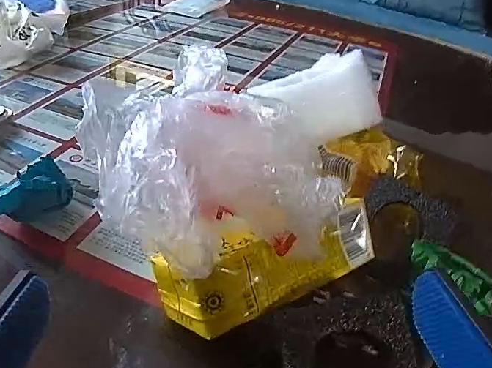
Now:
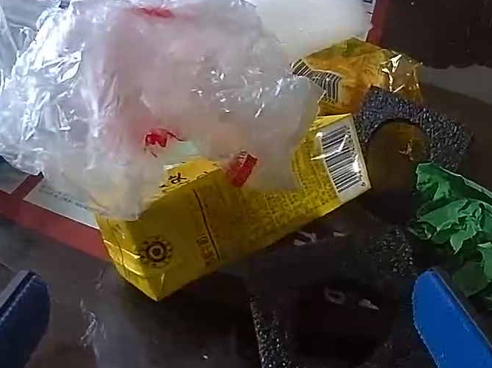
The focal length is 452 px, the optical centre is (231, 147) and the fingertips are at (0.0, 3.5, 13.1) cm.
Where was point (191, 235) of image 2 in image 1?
[239, 290]
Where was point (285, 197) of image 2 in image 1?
[309, 264]
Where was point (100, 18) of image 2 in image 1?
[181, 116]
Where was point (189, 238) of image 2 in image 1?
[238, 292]
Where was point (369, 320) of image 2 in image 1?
[369, 363]
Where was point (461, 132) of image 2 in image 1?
[451, 214]
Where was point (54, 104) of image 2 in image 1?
[151, 187]
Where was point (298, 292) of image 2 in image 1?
[318, 338]
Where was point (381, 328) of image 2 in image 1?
out of view
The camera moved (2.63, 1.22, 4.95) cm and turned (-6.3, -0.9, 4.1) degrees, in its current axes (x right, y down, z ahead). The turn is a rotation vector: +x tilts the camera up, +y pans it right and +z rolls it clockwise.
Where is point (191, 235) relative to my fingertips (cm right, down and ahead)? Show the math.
Same point in image 1: (239, 290)
Lens distortion: small
Corrected for the turn = (239, 290) rotated by (6.3, 0.9, -4.1) degrees = (254, 236)
Shift in x = 254 − 191 = 63 px
Pixels from centre = 254 − 231 = 23 px
Depth = (focal length × move right − pixels from centre × move ahead) ÷ shift = (452 × 2.63 − 23 × 4.95) ÷ 63 = (1188.76 − 113.85) ÷ 63 = 1074.91 ÷ 63 = 17.1 cm
Right of the camera = (x − centre x) × depth ÷ focal length = (191 − 231) × 17.1 ÷ 452 = -1.5 cm
Down from the camera = (y − centre y) × depth ÷ focal length = (235 − 147) × 17.1 ÷ 452 = 3.3 cm
From the fingertips = (right, down, depth) − fingertips = (-1.5, 3.3, 17.1) − (0.0, 3.5, 13.1) = (-1.5, -0.2, 4.0) cm
Is that point where the fingertips would close? no
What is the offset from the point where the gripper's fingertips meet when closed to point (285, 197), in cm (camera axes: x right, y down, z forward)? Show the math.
Same point in image 1: (309, 264)
Lens distortion: too large to triangulate
Estimated depth ≈ 19.2 cm
Right of the camera = (x − centre x) × depth ÷ focal length = (285 − 231) × 19.2 ÷ 452 = 2.3 cm
Down from the camera = (y − centre y) × depth ÷ focal length = (197 − 147) × 19.2 ÷ 452 = 2.1 cm
From the fingertips = (right, down, depth) − fingertips = (2.3, 2.1, 19.2) − (0.0, 3.5, 13.1) = (2.3, -1.4, 6.1) cm
Is that point where the fingertips would close? no
